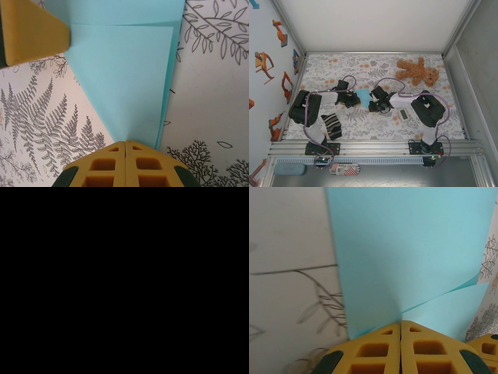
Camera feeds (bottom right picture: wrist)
fingertip-to-paper @ (408,229) displacement: Right: 3 millimeters, up: 51 millimeters, forward: 5 millimeters.
